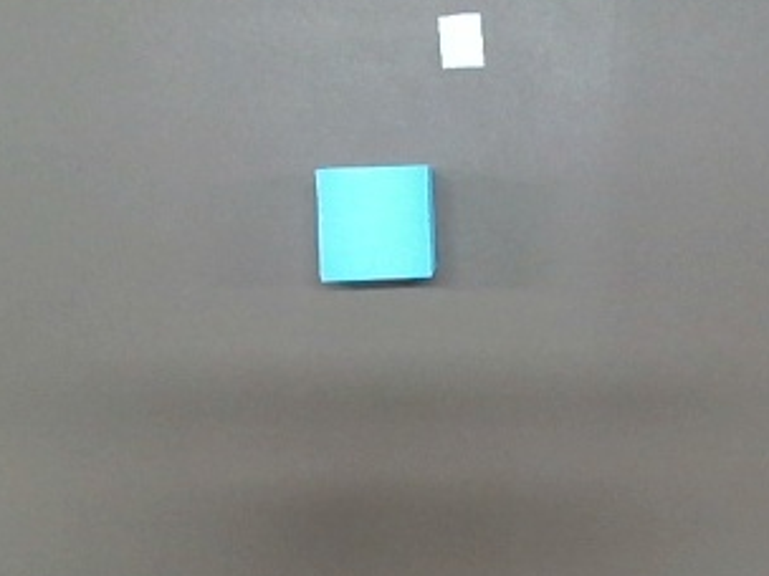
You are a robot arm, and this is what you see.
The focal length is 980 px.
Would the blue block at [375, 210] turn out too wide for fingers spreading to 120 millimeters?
No
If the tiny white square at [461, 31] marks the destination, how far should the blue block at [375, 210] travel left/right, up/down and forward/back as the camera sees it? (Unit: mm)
Right 47 millimeters; up 107 millimeters; forward 39 millimeters
